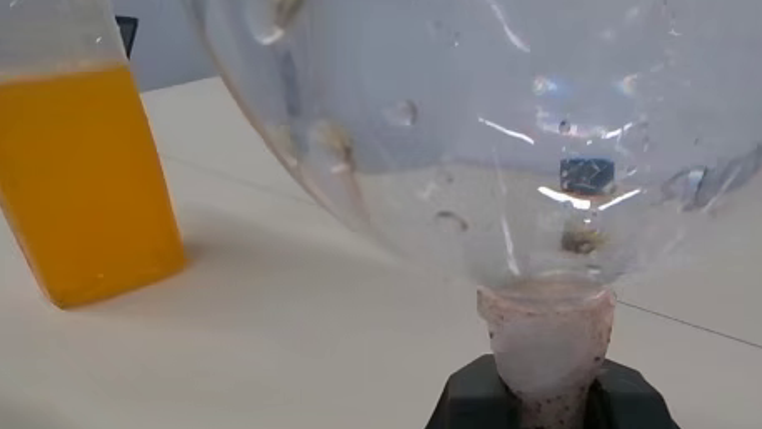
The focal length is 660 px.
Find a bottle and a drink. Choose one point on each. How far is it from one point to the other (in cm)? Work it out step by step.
Bottle: pixel (37, 77), depth ≈ 22.9 cm
Drink: pixel (64, 144), depth ≈ 24.2 cm
Difference in the image plane ≈ 2.1 cm
Depth difference = 24.2 - 22.9 = 1.3 cm
Total distance = √(difference in the image plane² + depth difference²) = √(2.1² + 1.3²) = 2.5 cm
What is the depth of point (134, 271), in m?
0.265
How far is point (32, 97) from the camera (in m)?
0.230
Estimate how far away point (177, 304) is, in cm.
24.7
